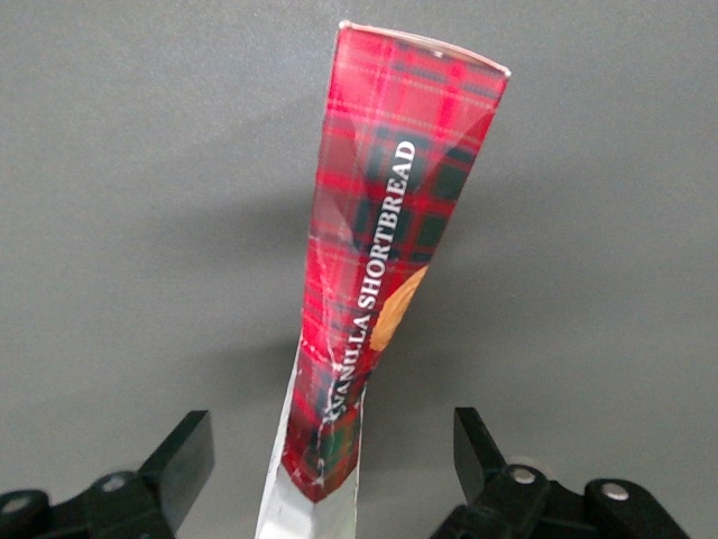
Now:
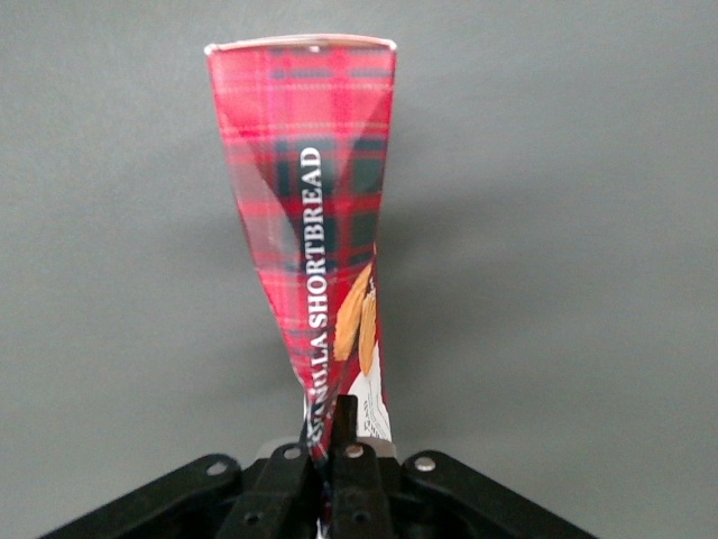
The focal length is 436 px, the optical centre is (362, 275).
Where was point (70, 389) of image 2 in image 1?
[41, 390]
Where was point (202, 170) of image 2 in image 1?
[196, 143]
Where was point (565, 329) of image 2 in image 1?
[600, 335]
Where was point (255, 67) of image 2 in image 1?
moved
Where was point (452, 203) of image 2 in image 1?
[482, 190]
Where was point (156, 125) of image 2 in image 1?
[143, 88]
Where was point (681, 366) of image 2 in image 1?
out of view
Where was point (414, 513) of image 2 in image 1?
on the gripper
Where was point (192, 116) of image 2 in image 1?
[186, 78]
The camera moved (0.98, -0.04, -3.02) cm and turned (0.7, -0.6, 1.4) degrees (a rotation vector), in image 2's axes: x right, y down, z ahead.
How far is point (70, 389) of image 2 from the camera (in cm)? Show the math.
Same point in image 1: (41, 390)
Lens distortion: small
With the camera's turn undone = (41, 390) rotated by (-0.7, 0.6, -1.4) degrees = (50, 403)
Parallax in x = 50 - 70 = -20 px
Pixels from centre = 50 - 362 = -312 px
Depth = (focal length * move right - pixels from centre * move ahead) / parallax = (436 * 0.98 - (-312) * (-3.02)) / (-20) = (427.28 - 942.24) / (-20) = -514.96 / (-20) = 25.7 cm
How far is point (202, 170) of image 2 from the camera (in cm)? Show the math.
Same point in image 1: (196, 143)
Lens distortion: small
With the camera's turn undone = (196, 143) rotated by (-0.7, 0.6, -1.4) degrees = (199, 153)
Parallax in y = 153 - 170 = -17 px
Pixels from centre = 153 - 275 = -122 px
Depth = (focal length * move down - pixels from centre * move ahead) / parallax = (436 * (-0.04) - (-122) * (-3.02)) / (-17) = (-17.44 - 368.44) / (-17) = -385.88 / (-17) = 22.7 cm
